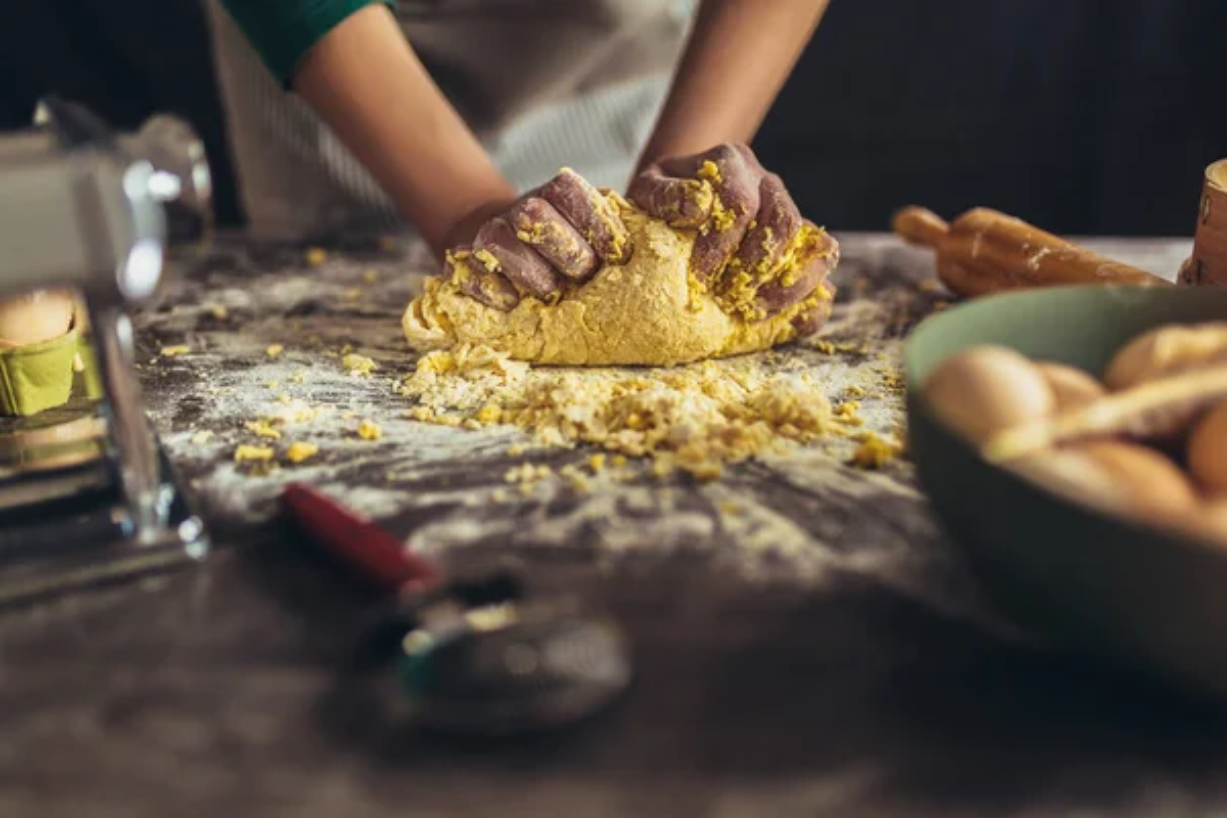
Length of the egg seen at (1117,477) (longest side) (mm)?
I'd say 64 mm.
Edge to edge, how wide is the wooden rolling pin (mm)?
About 45 mm.
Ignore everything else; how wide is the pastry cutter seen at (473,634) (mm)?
63 mm
